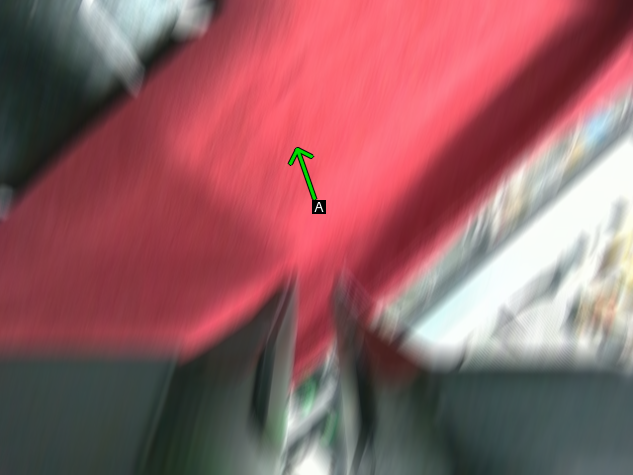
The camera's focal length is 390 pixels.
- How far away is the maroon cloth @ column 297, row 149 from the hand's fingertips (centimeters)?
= 5.7
